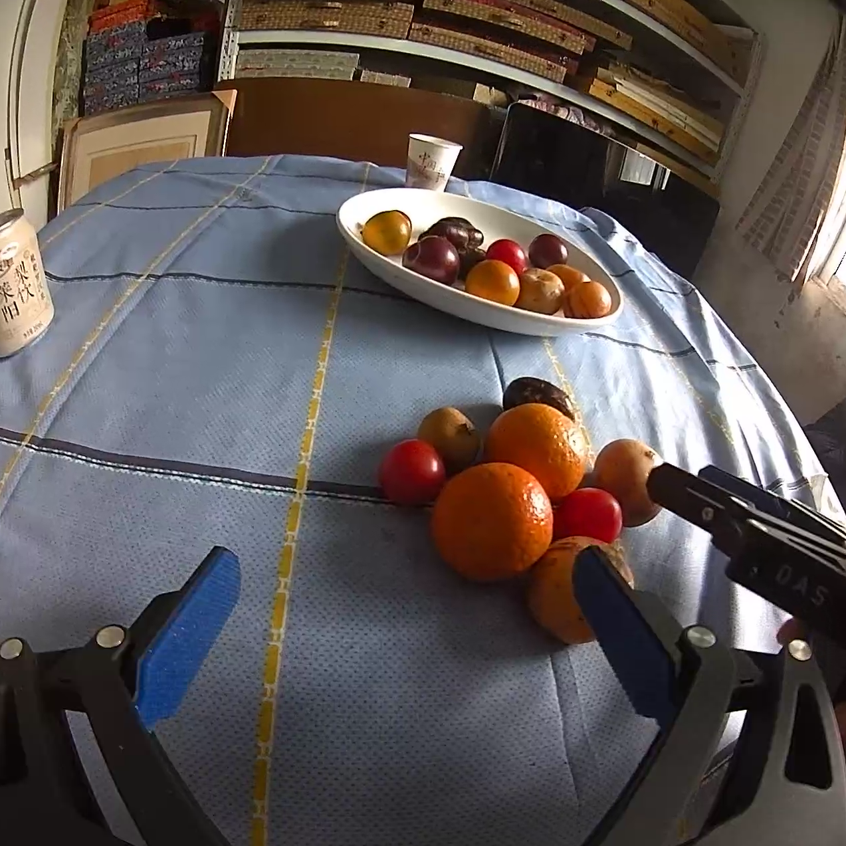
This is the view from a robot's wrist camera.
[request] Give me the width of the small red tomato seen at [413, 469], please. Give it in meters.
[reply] about 0.027 meters
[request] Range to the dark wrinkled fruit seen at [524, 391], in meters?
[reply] about 0.198 meters
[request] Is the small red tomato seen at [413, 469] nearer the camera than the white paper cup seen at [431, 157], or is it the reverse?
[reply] the small red tomato
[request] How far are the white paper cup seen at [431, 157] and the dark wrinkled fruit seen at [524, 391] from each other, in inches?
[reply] about 16.3 inches
